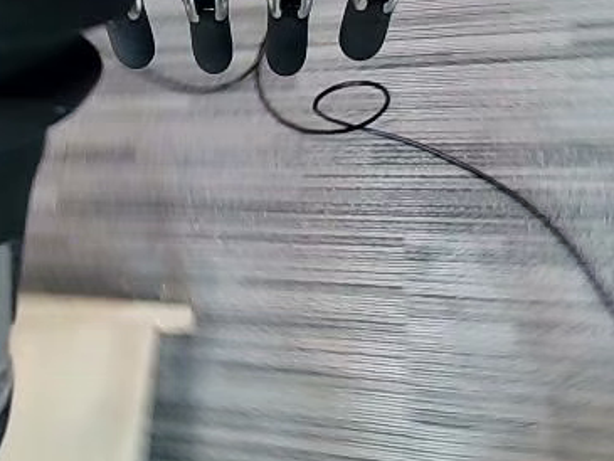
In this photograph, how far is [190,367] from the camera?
56.5cm

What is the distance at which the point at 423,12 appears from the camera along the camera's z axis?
59.6cm

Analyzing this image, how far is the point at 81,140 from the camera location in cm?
61.7

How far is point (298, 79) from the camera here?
60.1 cm

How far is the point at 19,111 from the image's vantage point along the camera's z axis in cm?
5.8

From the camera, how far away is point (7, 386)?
105mm

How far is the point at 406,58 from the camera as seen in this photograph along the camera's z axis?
59.2cm
